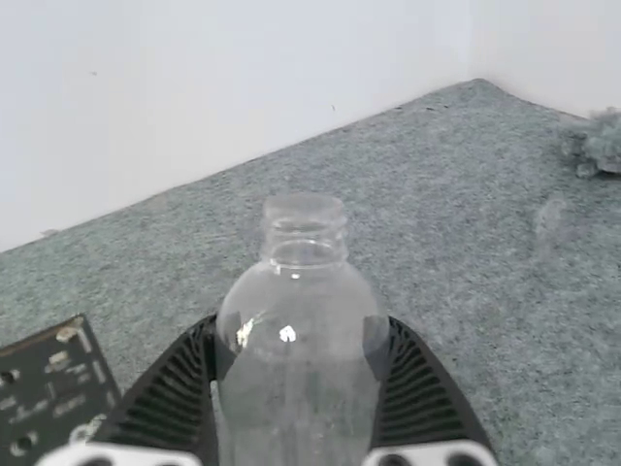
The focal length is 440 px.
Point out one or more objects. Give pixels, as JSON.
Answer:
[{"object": "clear bottle", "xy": [299, 319]}]

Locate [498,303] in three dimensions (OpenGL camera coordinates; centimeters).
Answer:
(10.6, -4.1, -26.0)

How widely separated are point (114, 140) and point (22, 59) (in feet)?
0.31

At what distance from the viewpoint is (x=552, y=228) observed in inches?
11.55

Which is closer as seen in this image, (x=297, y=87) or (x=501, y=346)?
(x=501, y=346)

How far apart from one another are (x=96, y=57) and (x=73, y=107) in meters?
0.05

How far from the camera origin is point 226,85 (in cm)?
43.4

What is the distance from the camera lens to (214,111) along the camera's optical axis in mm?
441

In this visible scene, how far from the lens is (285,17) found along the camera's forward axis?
429 millimetres

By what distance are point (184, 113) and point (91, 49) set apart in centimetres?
9.2

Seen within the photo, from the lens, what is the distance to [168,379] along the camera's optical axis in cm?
10.0

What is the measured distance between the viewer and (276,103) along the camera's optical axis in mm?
461

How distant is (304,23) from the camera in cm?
43.7

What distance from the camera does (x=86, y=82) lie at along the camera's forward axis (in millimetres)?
389

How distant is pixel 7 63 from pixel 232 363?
38.7 cm

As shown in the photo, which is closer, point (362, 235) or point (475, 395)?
point (475, 395)

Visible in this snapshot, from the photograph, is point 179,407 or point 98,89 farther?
point 98,89

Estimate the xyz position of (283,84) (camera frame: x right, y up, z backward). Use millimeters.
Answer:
(-37, 155, -457)
